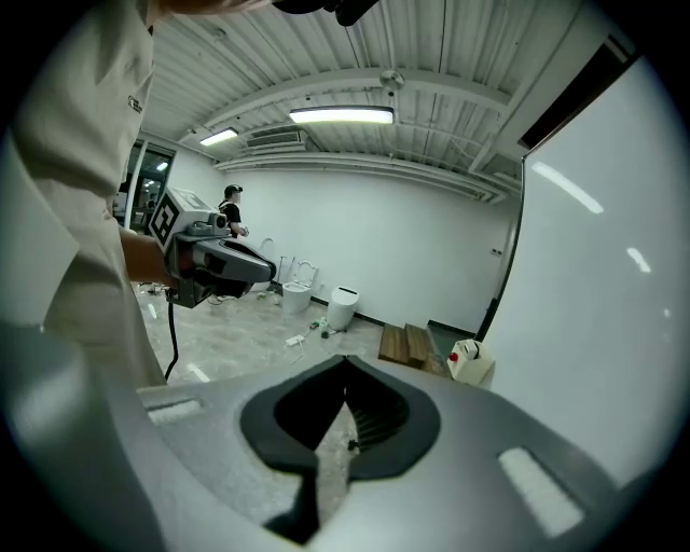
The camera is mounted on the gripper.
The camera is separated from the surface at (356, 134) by 196.1 cm.
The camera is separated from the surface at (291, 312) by 231.3 cm.
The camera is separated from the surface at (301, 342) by 173.3 cm.
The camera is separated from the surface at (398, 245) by 249.6 cm.
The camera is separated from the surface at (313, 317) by 237.8 cm.
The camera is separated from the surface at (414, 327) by 248.2 cm.
